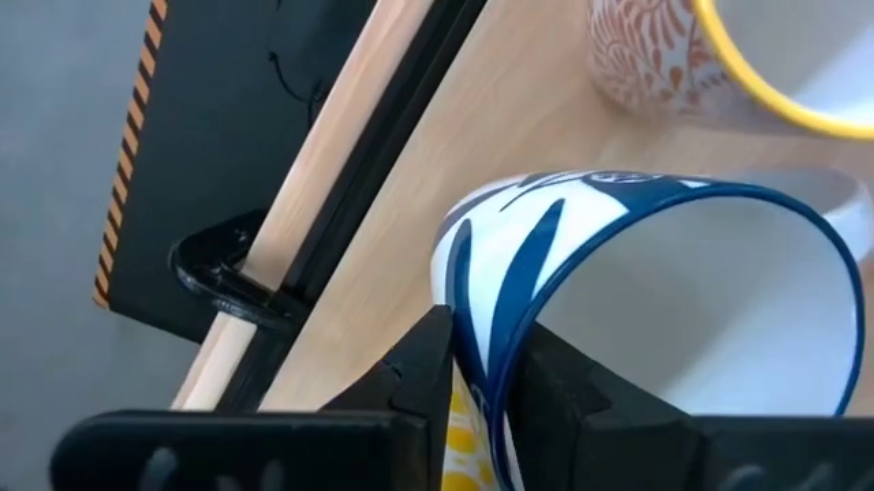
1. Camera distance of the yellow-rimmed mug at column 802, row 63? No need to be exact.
0.17 m
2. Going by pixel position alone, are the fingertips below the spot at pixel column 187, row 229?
yes
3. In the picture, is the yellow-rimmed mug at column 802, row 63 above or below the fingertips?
above
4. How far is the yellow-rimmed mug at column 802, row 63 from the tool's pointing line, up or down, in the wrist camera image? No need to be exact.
up: 0.07 m
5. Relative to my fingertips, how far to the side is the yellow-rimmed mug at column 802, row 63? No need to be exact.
right: 0.13 m
